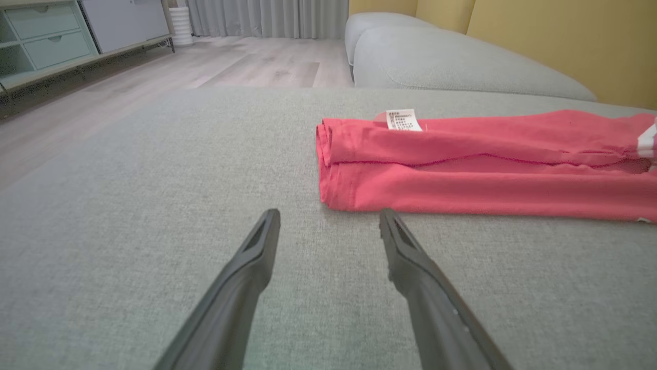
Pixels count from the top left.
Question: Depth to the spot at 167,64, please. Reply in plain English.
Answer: It's 202.7 cm away.

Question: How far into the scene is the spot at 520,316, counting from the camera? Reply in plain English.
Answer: 13.6 cm or so.

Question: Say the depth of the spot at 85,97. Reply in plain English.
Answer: Around 143.1 cm.

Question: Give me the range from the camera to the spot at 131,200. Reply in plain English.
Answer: Looks like 19.5 cm.

